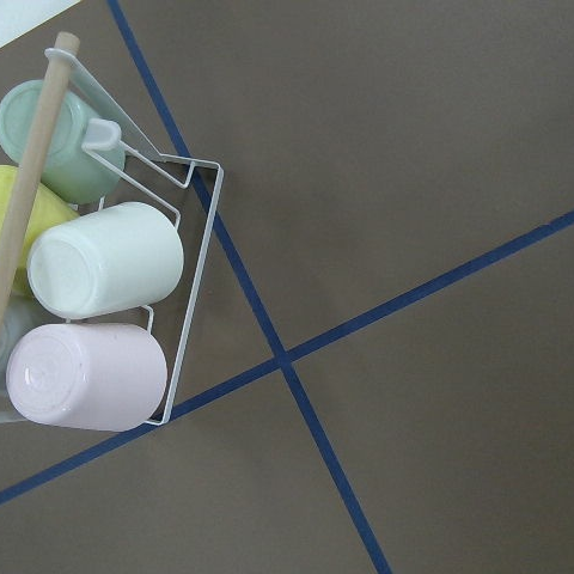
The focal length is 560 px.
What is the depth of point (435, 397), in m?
0.431
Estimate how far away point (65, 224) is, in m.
0.333
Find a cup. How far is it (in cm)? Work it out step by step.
Location: (113, 260)
Opposite edges: (29, 283), (179, 241)
Size in the image = √((179 - 29)² + (283 - 241)²) = 156 px
Physical size ≈ 10.1 cm
Distance = focal length · physical size / size in the image = 560 · 10.1 / 156 = 36.3 cm
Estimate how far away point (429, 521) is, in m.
0.419
